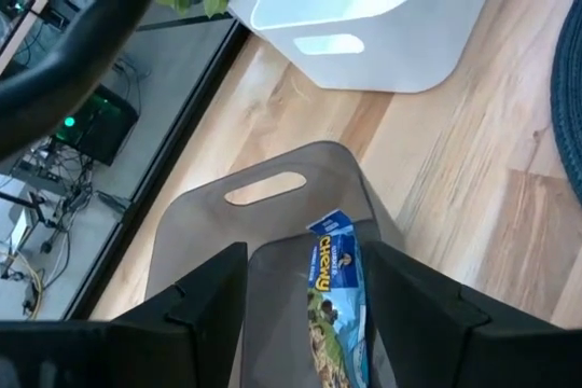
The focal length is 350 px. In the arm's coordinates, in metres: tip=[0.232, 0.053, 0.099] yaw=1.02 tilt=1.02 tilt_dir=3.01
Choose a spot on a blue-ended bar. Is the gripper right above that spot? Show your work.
Blue-ended bar: at (333, 296)
Where the gripper would land: (410, 321)
Offset right in the image ≈ -0.033 m
Offset up in the image ≈ 0.014 m
Image right, in the arm's axes = (cos(yaw), sin(yaw)) = (cos(1.02), sin(1.02)) = (0.523, 0.852)
Image up, in the arm's axes = (-sin(yaw), cos(yaw)) = (-0.852, 0.523)
Move = offset right · image right + offset up · image up = -0.033 · (0.523, 0.852) + 0.014 · (-0.852, 0.523) = (-0.029, -0.021) m
Target = tip + move = (0.232, 0.053) + (-0.029, -0.021) = (0.203, 0.032) m
Length of the move = √((-0.029)² + (-0.021)²) = 0.036 m
Lined up (within 0.02 m)? 0.036 ≥ 0.02, so no
